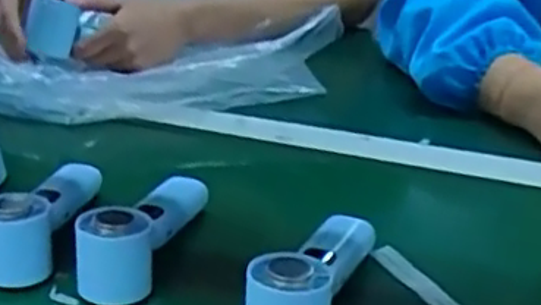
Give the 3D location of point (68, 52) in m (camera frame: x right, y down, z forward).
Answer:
(-0.226, -0.113, 0.934)

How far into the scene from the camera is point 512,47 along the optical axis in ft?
2.799

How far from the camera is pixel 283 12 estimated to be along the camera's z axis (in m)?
1.050

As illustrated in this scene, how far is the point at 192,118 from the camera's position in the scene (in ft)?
2.808

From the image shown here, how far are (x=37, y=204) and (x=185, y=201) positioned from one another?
0.118 metres

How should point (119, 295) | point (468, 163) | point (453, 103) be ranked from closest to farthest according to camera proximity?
point (119, 295) < point (468, 163) < point (453, 103)

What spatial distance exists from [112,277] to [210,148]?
334 mm

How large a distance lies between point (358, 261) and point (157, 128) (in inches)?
13.85

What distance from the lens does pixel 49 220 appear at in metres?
0.614

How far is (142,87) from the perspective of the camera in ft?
2.858

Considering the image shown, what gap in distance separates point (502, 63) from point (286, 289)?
15.91 inches

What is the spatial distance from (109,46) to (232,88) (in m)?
0.155

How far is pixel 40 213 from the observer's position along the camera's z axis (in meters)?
0.611

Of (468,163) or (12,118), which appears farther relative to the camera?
(12,118)

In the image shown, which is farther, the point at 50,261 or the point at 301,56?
the point at 301,56

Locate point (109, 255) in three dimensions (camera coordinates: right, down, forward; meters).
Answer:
(-0.113, 0.073, 0.583)

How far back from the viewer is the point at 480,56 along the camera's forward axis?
0.837m

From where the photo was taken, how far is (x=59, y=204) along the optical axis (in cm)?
64.0

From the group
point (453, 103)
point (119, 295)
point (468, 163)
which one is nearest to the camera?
point (119, 295)

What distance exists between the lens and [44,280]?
2.007 ft

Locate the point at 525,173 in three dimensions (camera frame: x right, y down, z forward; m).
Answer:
(0.215, 0.019, 0.744)

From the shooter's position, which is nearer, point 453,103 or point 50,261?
point 50,261

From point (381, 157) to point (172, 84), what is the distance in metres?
0.230
